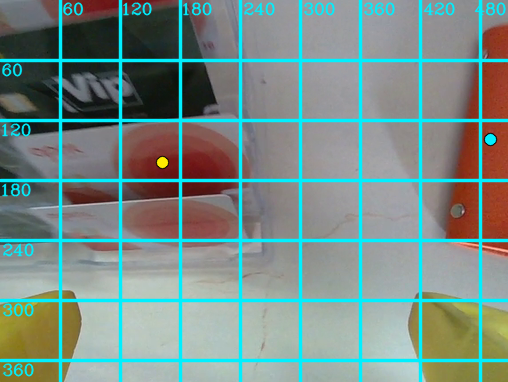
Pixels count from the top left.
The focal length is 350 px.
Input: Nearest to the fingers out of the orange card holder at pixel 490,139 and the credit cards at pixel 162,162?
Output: The credit cards.
